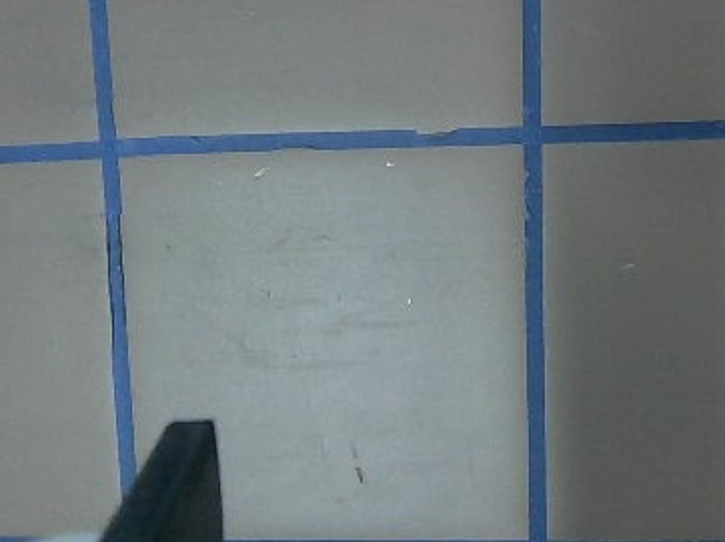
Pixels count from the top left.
distance from camera to point (715, 345) (millimeters) = 506
depth to point (63, 275) (millimeters) = 555
point-to-point distance point (153, 173)–point (63, 275) (millimeters) = 81
est. distance point (595, 207) to point (151, 321) (millimeters) = 260
depth of point (595, 207) (millimeters) = 503
est. distance point (307, 509) to point (715, 345) (millimeters) = 250
depth of point (151, 321) (millimeters) = 552
